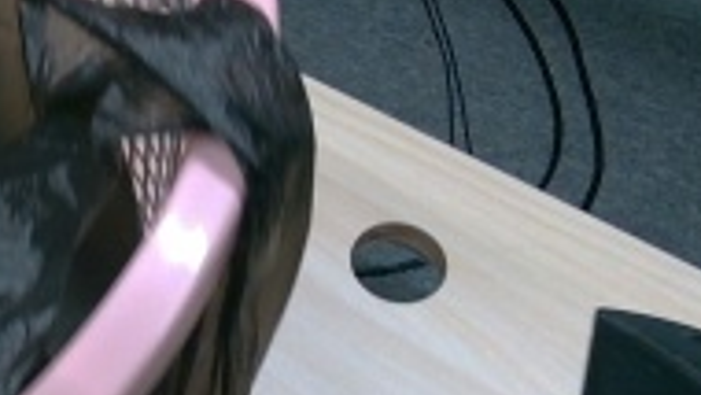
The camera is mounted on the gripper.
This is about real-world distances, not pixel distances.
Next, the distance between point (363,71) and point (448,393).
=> approximately 1.06 metres
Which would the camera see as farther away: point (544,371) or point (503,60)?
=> point (503,60)
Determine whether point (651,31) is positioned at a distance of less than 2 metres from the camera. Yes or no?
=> yes
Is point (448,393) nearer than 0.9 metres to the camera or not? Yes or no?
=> yes
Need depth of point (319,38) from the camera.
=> approximately 1.45 metres
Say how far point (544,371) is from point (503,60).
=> approximately 1.11 metres
